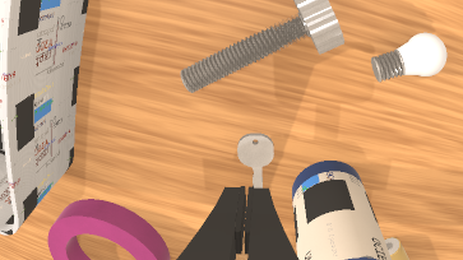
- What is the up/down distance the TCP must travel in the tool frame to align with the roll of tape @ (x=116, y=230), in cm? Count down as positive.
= 10.7
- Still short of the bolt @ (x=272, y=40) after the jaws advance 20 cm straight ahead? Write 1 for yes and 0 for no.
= 0
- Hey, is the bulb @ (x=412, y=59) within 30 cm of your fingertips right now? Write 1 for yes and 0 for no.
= 1
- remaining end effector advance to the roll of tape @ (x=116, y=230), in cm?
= 9.7
